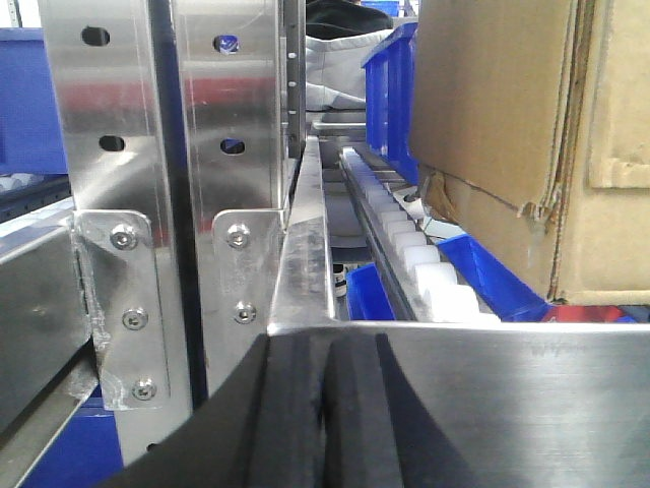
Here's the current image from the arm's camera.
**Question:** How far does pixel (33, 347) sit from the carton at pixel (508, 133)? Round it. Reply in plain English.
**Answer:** 27cm or so.

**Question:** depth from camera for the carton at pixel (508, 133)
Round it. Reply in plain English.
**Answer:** 29cm from the camera.

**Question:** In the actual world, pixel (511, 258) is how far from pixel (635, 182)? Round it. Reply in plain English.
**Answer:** 8cm or so.

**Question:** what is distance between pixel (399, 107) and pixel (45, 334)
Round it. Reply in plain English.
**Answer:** Just about 48cm.

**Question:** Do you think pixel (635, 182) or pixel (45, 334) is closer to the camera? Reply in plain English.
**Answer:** That would be pixel (635, 182).

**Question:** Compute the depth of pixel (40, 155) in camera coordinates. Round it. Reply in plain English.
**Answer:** Close to 67cm.

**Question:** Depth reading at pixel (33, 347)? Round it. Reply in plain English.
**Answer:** About 25cm.

